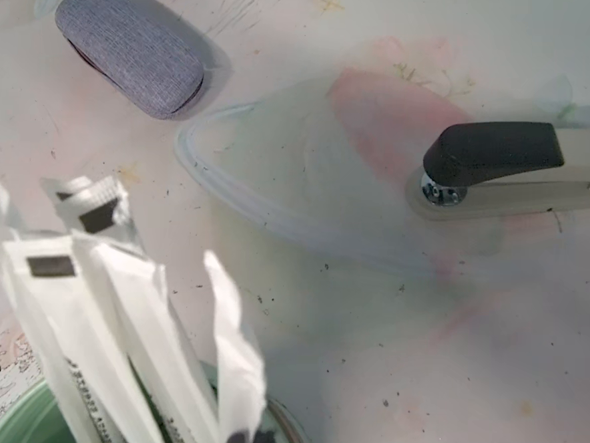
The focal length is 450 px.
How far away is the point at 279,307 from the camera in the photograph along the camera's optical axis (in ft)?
0.974

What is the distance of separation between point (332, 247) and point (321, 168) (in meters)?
0.056

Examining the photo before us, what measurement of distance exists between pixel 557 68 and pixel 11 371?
1.422ft

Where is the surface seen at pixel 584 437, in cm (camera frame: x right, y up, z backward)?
(14.9, -10.4, -26.4)

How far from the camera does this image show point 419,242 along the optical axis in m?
0.306

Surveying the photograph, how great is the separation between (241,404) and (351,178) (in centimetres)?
24.8

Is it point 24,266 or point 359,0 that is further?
point 359,0

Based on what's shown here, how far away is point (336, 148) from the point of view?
0.335 meters

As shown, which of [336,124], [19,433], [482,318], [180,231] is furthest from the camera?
[336,124]

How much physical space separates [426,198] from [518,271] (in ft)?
0.219

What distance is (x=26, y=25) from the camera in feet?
1.337

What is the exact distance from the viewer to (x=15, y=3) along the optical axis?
0.420 m

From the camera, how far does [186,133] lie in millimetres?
349

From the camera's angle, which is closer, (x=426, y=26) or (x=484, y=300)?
(x=484, y=300)

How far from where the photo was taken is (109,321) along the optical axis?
3.89 inches

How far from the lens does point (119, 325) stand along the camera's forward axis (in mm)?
102

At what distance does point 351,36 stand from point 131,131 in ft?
0.638

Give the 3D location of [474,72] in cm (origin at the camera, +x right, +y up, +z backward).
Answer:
(13.1, 10.4, -35.0)

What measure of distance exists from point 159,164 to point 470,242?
0.740ft

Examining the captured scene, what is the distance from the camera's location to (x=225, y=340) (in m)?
0.093

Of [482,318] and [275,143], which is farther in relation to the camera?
[275,143]

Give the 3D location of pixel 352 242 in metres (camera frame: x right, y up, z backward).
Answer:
(0.036, -0.012, -0.309)

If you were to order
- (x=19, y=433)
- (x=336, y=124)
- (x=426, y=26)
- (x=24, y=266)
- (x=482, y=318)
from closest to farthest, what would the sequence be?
(x=24, y=266), (x=19, y=433), (x=482, y=318), (x=336, y=124), (x=426, y=26)
